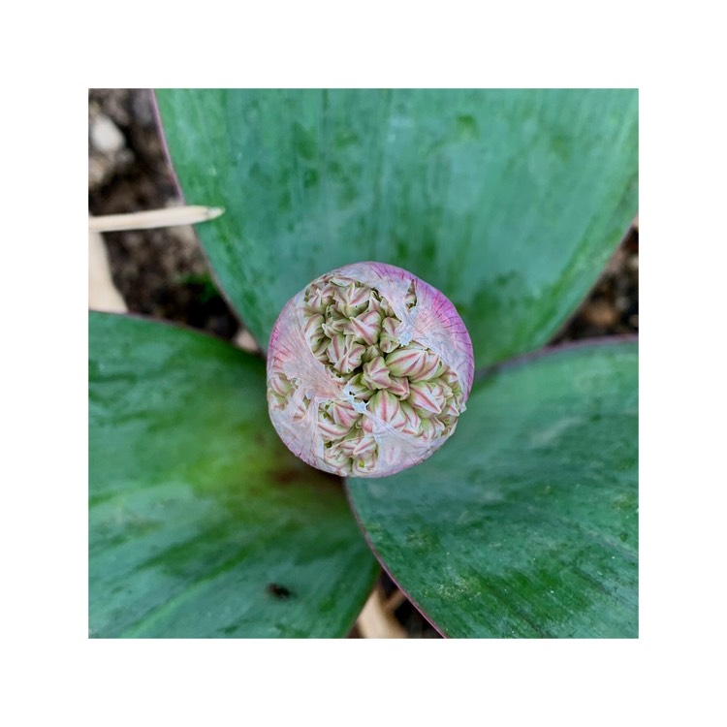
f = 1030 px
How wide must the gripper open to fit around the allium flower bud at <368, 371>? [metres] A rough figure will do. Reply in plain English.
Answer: The physical width of the allium flower bud at <368, 371> comes out to 0.05 m.
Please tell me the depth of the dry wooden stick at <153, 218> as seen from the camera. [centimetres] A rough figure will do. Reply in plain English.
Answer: The dry wooden stick at <153, 218> sits 31 cm from the camera.
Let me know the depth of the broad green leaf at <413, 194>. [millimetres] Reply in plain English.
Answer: The depth of the broad green leaf at <413, 194> is 262 mm.
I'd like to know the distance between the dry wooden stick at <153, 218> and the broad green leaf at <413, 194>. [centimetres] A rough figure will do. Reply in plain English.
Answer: The distance from the dry wooden stick at <153, 218> to the broad green leaf at <413, 194> is 9 cm.
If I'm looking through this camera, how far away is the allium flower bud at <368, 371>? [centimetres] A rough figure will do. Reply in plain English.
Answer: The range from the camera to the allium flower bud at <368, 371> is 22 cm.
